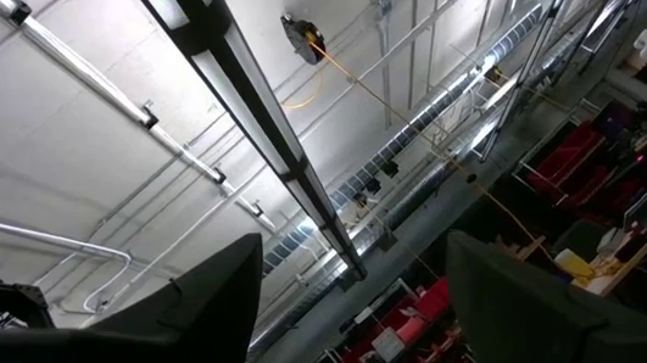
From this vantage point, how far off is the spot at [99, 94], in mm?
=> About 2081 mm.
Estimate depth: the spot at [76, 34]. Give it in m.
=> About 1.808 m.
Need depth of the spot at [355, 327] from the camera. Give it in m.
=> About 4.590 m.
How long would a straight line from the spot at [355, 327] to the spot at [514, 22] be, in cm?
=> About 408.9 cm.
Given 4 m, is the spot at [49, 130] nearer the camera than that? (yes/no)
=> Yes.
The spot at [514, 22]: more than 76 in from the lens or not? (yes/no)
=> Yes.
